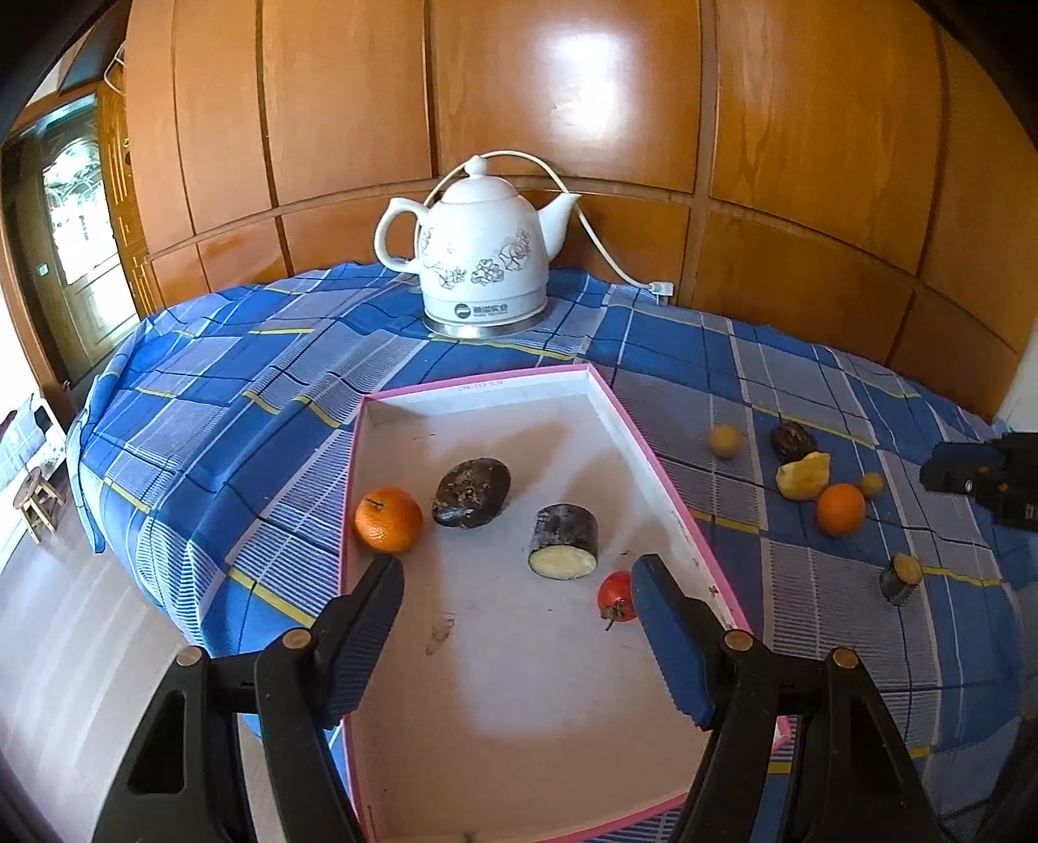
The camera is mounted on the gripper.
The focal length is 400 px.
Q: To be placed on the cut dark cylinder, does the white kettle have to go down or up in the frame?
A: down
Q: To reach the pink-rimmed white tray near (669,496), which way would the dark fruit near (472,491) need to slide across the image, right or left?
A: right
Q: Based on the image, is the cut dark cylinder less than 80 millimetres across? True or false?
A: True
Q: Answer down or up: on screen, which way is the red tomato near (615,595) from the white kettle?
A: down
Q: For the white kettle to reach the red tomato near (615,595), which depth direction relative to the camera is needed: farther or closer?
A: closer
